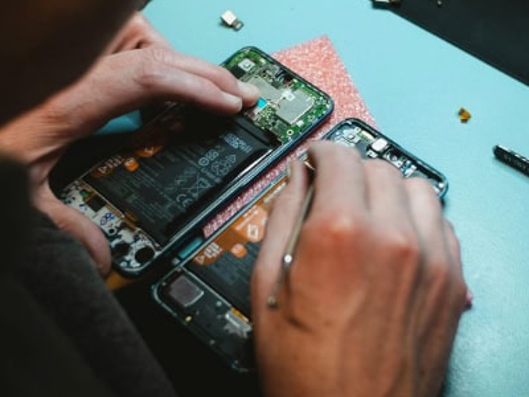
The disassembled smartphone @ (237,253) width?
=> About 72 mm.
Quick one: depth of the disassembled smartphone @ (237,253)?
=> About 466 mm.
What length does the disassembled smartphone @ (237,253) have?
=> About 139 mm.
